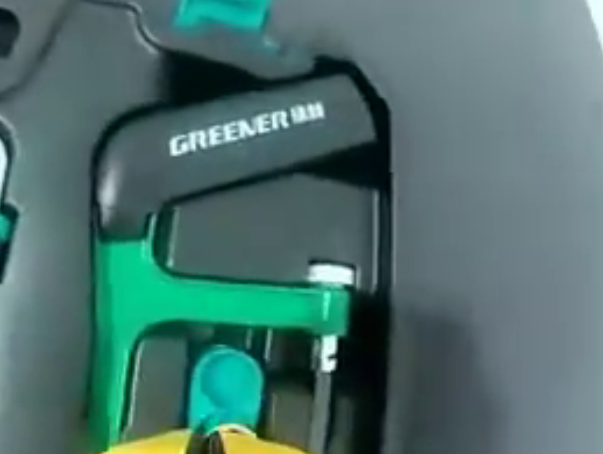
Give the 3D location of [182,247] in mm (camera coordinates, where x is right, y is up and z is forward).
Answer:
(-33, -6, 135)

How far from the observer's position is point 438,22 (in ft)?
0.817

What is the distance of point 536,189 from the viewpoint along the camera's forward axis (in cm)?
24.6

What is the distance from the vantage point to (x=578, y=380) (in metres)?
0.228

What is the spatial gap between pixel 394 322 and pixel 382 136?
0.205 feet

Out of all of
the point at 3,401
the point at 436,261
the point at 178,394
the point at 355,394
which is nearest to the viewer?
the point at 3,401

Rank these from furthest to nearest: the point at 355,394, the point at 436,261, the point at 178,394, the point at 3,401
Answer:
the point at 436,261 > the point at 355,394 > the point at 178,394 > the point at 3,401

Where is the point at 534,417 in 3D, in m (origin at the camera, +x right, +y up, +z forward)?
(0.116, -0.091, 0.208)

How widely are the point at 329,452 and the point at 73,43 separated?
0.488ft

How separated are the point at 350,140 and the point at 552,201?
154 mm

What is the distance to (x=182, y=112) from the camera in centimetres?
14.2

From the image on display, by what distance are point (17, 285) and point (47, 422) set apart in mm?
37

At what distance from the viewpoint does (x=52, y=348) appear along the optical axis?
112mm

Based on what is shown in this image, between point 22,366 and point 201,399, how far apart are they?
0.050m

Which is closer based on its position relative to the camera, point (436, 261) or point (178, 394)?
point (178, 394)

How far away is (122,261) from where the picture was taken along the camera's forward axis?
0.423ft

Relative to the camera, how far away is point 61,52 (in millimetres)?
130

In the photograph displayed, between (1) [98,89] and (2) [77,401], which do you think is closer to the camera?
(2) [77,401]

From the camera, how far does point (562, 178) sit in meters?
0.260

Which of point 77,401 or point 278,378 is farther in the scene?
point 278,378

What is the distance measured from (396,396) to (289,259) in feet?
0.180

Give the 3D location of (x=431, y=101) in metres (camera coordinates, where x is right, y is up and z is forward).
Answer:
(0.065, 0.060, 0.228)

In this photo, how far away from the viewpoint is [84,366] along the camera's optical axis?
115 millimetres
